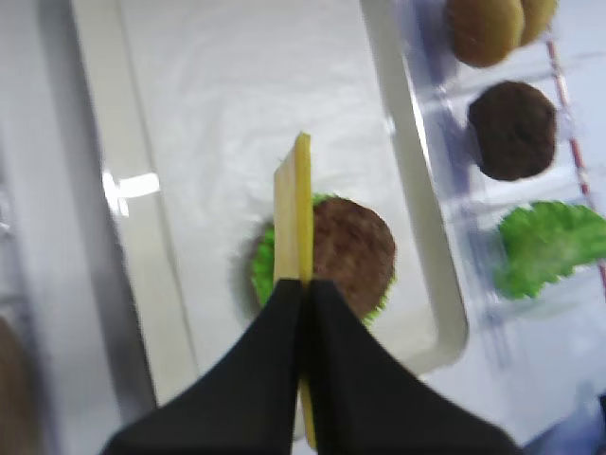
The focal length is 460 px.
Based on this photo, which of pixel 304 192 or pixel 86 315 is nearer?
pixel 304 192

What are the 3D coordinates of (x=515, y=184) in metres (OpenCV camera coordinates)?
(0.211, -0.021, 0.467)

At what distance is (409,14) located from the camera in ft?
1.429

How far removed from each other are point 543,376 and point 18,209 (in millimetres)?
479

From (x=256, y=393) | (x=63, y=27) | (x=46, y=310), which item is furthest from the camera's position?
(x=63, y=27)

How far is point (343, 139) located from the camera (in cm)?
39.2

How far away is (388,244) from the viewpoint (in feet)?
1.144

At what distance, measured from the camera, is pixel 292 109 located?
377 mm

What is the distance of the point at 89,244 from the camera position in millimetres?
312

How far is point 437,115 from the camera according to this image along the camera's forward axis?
1.437ft

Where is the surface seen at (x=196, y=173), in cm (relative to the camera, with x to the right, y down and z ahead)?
(-7.9, -2.3, 34.2)

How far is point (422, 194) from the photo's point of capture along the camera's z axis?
403mm

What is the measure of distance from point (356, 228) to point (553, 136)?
0.173 metres

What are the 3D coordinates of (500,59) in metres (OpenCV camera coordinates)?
(0.165, -0.123, 0.393)

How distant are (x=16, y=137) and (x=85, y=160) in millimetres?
42

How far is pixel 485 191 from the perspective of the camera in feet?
1.473

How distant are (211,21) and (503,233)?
0.309m

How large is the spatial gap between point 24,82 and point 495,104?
0.361 m

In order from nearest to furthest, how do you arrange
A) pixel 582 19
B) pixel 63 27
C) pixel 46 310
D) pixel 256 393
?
pixel 256 393 → pixel 46 310 → pixel 63 27 → pixel 582 19

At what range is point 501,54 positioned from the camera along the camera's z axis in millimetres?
385

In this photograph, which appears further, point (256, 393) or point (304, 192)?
point (304, 192)

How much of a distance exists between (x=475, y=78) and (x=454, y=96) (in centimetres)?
3.3

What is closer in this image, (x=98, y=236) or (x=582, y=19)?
(x=98, y=236)
